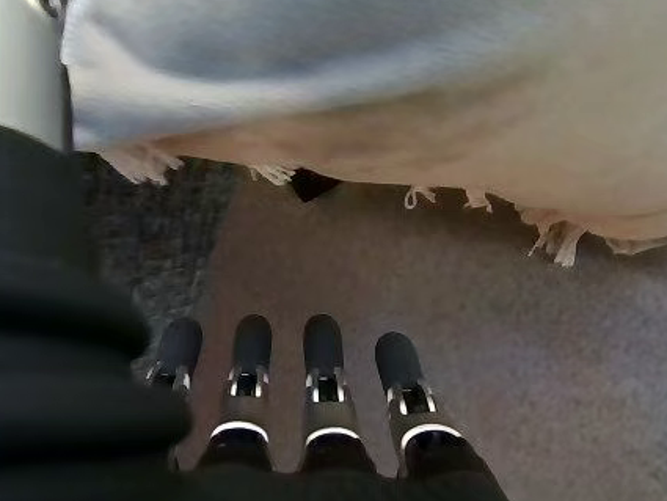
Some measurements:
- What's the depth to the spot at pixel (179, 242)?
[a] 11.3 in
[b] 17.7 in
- a
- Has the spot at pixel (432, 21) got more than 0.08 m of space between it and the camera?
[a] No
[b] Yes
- b
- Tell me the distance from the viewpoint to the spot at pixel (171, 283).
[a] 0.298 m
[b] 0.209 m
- a
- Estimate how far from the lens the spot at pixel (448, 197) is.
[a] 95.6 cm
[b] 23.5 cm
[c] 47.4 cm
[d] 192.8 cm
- c
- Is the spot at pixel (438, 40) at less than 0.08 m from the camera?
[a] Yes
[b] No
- b
